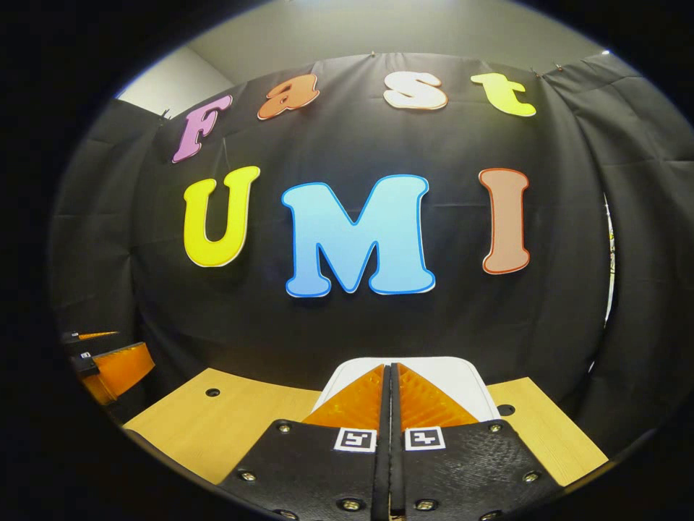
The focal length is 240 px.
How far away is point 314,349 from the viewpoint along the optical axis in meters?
0.552

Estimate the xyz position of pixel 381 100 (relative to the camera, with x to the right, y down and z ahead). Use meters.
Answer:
(0.066, -0.498, 0.492)

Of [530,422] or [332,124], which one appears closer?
[530,422]

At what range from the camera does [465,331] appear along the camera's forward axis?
0.501 meters

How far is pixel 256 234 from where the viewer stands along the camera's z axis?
1.821 feet

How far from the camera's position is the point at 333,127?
0.514 m

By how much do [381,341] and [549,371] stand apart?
55.7cm

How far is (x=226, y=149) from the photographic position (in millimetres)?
573

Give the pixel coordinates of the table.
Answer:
(228, 420)

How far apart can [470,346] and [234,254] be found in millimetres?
666

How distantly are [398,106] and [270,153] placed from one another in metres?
0.367

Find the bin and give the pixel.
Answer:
(457, 380)

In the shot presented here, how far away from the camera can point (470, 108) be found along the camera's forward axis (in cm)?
45.1

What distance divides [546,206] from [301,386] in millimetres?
893

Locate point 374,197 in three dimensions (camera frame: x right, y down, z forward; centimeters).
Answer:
(5.5, -15.5, 48.9)

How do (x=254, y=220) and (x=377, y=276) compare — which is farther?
(x=254, y=220)

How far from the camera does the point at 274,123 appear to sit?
54.6 centimetres

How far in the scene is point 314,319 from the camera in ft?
1.782
